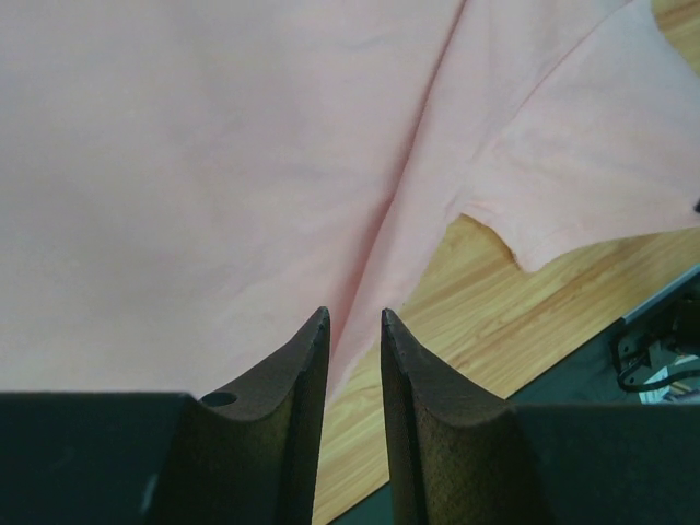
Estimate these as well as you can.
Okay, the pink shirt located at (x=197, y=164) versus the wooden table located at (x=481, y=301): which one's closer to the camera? the pink shirt
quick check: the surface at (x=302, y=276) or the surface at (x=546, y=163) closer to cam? the surface at (x=302, y=276)
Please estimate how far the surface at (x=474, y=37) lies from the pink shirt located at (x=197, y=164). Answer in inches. 8.4 in
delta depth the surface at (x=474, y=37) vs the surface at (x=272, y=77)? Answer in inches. 1.8 in
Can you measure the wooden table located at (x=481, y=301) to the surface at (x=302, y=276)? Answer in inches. 6.1 in
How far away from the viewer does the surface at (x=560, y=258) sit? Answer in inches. 14.9 in
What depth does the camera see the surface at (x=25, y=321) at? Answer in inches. 9.1 in
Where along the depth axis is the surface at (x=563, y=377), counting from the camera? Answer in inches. 16.0 in
